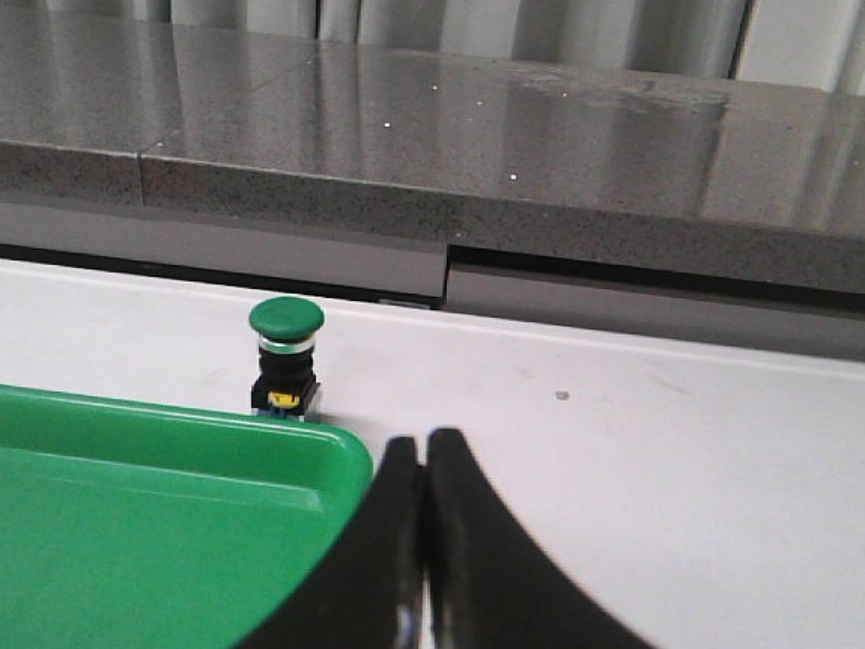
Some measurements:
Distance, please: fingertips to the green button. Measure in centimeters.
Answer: Approximately 27.0 centimeters
